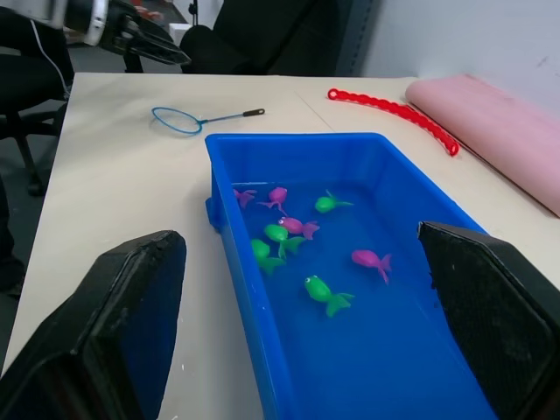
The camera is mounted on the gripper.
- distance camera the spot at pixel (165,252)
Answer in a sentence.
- Its depth is about 8.3 cm.
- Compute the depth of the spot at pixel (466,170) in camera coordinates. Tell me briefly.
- Maybe 54.7 cm.
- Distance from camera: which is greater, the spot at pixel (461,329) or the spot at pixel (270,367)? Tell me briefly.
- the spot at pixel (270,367)
